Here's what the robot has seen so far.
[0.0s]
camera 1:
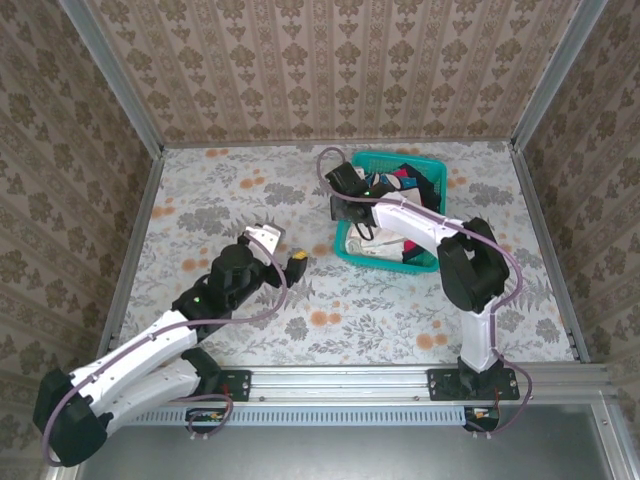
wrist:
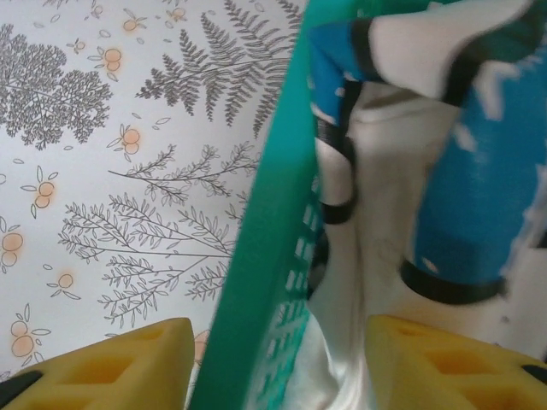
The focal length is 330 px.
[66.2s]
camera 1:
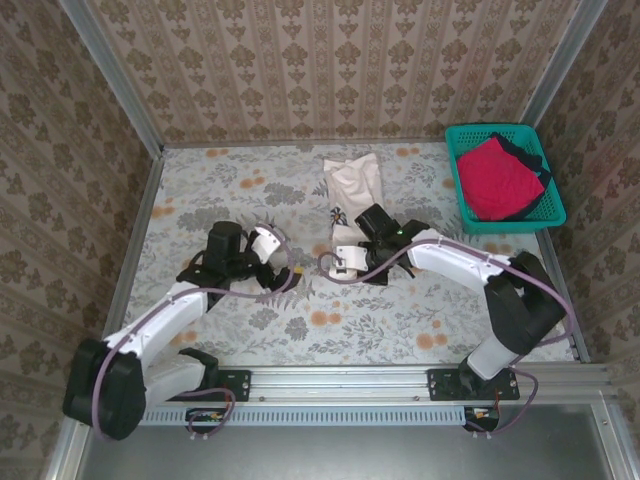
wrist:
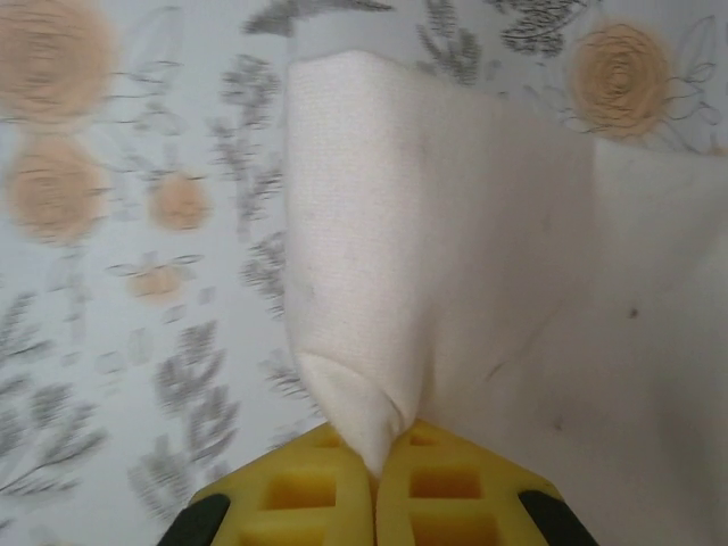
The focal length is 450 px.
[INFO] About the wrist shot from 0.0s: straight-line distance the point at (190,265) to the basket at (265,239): 11.9 cm
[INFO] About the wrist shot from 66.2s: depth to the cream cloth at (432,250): 8.0 cm
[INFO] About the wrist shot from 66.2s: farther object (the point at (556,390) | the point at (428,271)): The point at (556,390)
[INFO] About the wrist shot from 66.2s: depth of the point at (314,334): 7.6 cm
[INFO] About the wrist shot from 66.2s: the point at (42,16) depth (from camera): 13.4 cm
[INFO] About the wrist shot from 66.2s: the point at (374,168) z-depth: 7.3 cm
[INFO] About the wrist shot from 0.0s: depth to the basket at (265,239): 8.6 cm
